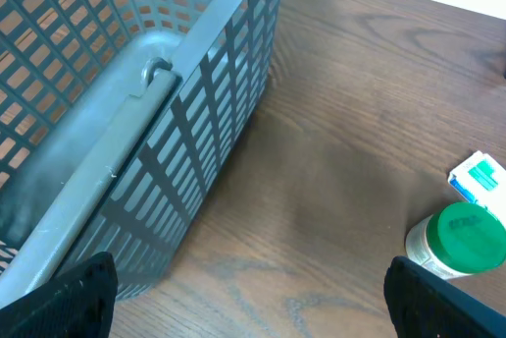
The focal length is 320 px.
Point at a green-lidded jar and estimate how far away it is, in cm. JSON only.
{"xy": [457, 243], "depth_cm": 29.7}
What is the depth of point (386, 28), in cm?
52.8
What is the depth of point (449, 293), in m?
0.070
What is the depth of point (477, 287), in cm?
35.6
